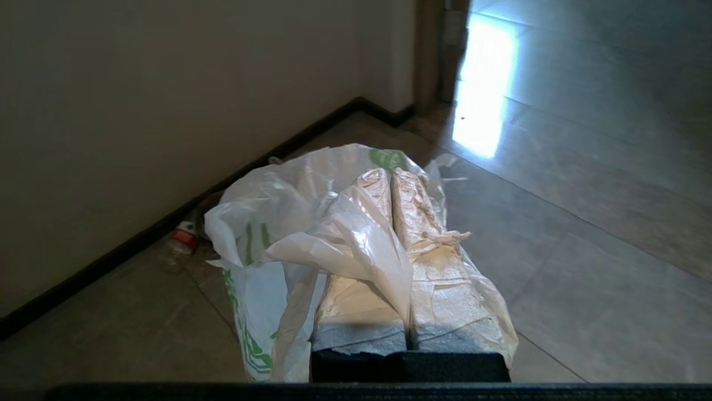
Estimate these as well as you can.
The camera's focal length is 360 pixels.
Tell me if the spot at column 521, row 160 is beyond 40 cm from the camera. yep
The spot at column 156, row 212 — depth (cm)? The spot at column 156, row 212 sits about 93.8 cm away.
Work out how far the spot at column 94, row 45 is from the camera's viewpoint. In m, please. 0.676 m or so.
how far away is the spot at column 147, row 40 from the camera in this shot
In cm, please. 73.2 cm.
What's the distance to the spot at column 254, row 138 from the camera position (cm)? I'd say 104.4 cm.
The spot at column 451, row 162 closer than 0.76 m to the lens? nope
